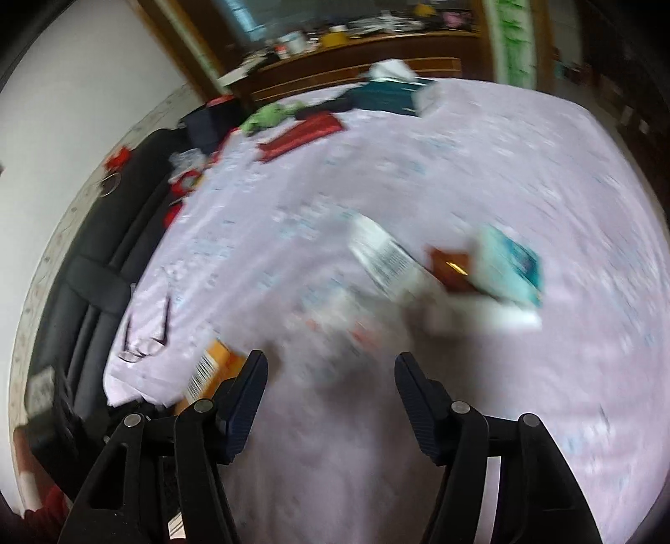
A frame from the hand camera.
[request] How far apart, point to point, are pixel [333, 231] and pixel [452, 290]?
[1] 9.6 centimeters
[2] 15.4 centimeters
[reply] 2
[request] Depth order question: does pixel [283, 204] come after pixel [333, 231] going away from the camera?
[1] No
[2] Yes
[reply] 2
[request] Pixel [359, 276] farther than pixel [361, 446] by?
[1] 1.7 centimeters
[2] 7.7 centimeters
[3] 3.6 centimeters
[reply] 2
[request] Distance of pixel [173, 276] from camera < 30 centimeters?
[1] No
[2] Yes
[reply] 1
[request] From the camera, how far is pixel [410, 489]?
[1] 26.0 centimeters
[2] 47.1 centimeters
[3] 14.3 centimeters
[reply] 3
